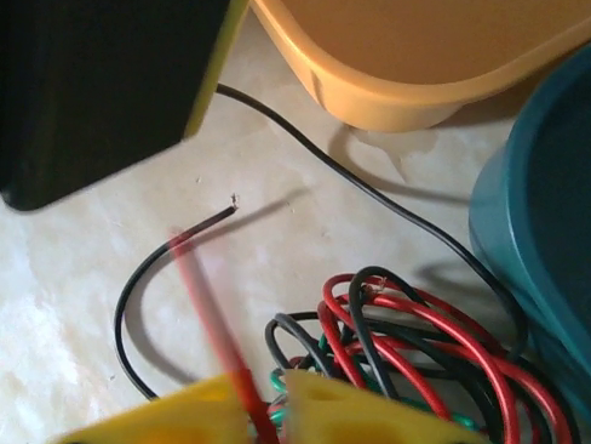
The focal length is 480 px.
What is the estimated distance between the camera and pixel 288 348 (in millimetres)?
189

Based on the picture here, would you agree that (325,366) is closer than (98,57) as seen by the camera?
No

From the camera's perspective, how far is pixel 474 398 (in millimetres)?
171

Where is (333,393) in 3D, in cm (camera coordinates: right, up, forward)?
(0.6, -2.8, 7.9)

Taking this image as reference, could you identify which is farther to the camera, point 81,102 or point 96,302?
point 96,302

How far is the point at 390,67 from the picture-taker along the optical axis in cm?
20.2

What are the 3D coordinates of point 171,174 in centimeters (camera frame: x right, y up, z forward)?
(-5.3, 2.0, 20.0)

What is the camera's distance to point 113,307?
19.2 centimetres

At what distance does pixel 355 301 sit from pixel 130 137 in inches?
3.91

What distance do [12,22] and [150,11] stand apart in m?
0.019

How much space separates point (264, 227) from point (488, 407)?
104 mm

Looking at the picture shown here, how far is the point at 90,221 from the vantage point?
0.646 feet

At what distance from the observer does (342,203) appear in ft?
0.649

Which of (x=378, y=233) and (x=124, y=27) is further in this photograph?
(x=378, y=233)

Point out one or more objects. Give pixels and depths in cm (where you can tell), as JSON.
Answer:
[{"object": "dark block", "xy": [49, 50], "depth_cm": 6.4}, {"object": "red strand", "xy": [216, 329]}]

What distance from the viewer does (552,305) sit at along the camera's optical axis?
5.21 inches

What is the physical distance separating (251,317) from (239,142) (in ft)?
0.239

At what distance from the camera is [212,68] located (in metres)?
0.090
